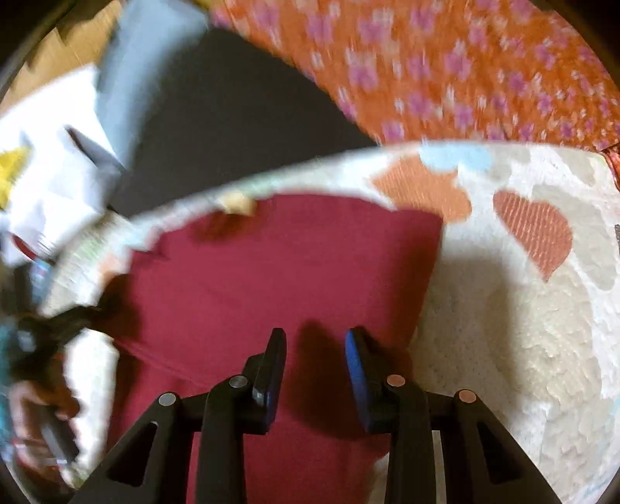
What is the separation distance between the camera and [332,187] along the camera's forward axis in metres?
0.250

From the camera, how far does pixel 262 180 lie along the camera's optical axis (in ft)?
1.035

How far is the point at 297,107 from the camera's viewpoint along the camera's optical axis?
236mm

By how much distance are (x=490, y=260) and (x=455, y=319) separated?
5.8cm

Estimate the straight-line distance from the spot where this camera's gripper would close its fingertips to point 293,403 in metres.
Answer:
0.043

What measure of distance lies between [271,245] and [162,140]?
30.1cm

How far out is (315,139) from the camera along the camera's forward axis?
271 mm

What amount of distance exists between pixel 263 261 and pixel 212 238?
82mm

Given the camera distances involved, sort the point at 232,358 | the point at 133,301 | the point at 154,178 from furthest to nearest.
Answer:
the point at 154,178 → the point at 133,301 → the point at 232,358

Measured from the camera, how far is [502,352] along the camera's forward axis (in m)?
0.117

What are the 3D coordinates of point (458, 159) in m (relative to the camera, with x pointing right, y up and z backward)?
(0.165, 0.129, -0.208)

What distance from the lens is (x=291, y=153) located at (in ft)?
0.961

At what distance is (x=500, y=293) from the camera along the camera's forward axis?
0.439 feet

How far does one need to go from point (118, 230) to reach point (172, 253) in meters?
0.397

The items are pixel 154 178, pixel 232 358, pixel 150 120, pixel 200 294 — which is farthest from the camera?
pixel 154 178

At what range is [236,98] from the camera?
23.0 centimetres

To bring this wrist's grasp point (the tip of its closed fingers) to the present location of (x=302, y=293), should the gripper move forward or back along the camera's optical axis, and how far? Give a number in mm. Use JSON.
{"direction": "forward", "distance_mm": 41}

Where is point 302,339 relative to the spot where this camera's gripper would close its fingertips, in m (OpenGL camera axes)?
(-0.007, -0.005, -0.021)

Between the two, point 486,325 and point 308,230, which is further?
point 308,230

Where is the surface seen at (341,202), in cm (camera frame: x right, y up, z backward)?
(2.8, 6.5, -20.8)

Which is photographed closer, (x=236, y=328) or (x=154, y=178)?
(x=236, y=328)

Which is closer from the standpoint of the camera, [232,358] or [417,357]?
[417,357]

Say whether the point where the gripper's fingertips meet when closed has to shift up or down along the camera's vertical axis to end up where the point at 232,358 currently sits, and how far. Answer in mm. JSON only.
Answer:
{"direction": "down", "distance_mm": 25}

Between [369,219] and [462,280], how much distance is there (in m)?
0.087

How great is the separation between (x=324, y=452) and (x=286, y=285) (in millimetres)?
122

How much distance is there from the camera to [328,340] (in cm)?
14.5

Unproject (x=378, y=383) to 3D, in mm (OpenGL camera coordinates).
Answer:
(24, -39, -77)
